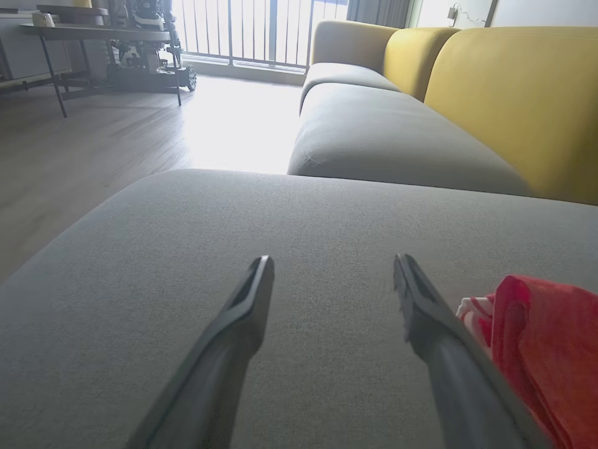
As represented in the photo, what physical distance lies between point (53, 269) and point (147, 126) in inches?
71.59

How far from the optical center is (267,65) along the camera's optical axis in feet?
12.31

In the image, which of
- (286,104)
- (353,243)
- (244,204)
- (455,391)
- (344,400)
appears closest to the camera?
(455,391)

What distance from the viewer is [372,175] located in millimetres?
651

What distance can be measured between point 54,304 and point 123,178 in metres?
1.19

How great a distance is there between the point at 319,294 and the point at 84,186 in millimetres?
1286

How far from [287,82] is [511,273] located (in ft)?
12.21

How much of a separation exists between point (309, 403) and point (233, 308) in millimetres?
139

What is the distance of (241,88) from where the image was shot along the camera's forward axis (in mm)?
3142

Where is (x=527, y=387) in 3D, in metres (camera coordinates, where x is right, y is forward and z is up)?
(0.139, 0.164, -0.100)

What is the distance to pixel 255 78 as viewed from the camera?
3.64 m

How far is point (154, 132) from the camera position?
179.4 cm

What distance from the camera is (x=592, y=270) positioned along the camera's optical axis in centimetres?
28.9

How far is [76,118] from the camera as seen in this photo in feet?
6.22

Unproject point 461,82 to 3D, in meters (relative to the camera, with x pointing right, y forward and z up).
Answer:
(0.637, 1.141, 0.561)

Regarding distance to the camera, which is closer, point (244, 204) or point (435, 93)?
point (244, 204)

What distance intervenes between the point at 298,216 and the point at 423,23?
303.2cm

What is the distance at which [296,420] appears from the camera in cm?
17.8

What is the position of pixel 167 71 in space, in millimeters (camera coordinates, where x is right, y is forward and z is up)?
(-1090, 2680, 1275)

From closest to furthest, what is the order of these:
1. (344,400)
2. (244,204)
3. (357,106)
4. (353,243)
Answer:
(344,400)
(353,243)
(244,204)
(357,106)

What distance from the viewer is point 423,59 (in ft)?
5.24

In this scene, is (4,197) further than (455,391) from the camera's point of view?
Yes

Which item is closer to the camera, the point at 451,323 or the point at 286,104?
the point at 451,323
